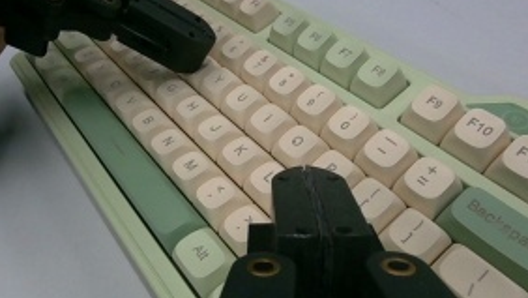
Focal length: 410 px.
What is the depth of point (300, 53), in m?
0.193
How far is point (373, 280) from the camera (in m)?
0.063
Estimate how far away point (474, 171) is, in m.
0.143
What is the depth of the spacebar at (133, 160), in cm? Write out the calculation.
Actual size ≈ 1.6 cm
Opposite edges: (114, 176), (145, 152)
Size in pixels = √((145 − 114)² + (176 − 152)²) = 39 px
Distance = focal length × actual size ÷ size in pixels = 410 × 1.6 ÷ 39 = 16.8 cm
